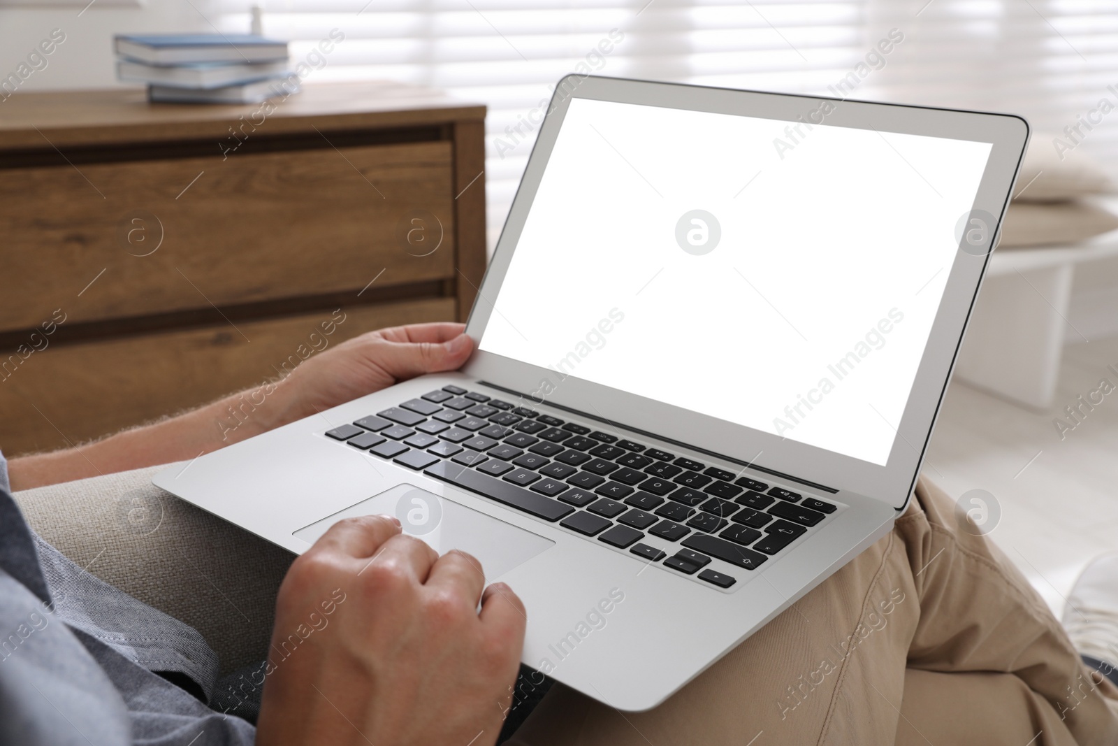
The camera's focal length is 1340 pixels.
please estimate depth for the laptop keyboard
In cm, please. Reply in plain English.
Looks like 68.0 cm.
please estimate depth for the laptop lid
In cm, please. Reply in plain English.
Looks like 72.0 cm.
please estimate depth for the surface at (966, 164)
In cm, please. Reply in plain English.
Looks like 65.9 cm.
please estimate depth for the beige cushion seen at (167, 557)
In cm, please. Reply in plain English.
Looks like 68.1 cm.
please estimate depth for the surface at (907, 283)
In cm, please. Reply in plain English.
Looks like 66.5 cm.
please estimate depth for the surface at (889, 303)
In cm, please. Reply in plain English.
Looks like 66.9 cm.
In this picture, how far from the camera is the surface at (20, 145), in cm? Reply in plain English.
The surface at (20, 145) sits about 107.5 cm away.
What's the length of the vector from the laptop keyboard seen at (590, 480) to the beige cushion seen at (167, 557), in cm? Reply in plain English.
Estimated: 21.8 cm.
